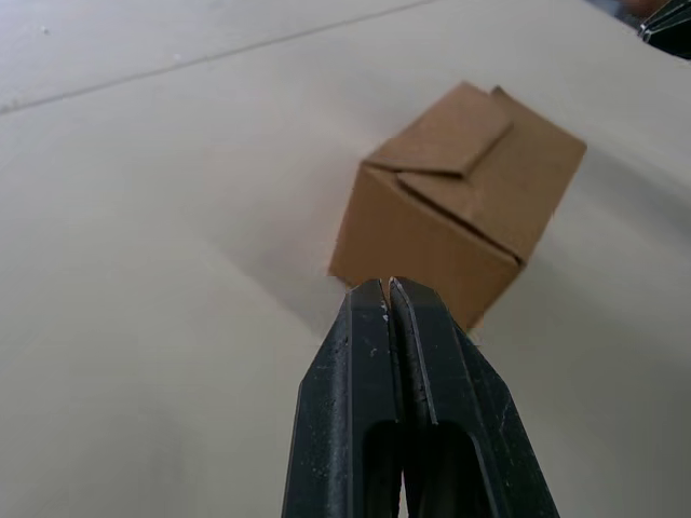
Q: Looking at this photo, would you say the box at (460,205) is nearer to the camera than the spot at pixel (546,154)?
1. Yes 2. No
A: 1
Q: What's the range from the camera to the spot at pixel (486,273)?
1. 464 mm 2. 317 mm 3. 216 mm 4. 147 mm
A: 4
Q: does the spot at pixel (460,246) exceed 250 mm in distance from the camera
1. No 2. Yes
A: 1
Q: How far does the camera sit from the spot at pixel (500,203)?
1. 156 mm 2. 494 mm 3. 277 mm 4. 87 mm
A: 1
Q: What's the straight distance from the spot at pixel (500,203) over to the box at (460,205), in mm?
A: 18 mm.
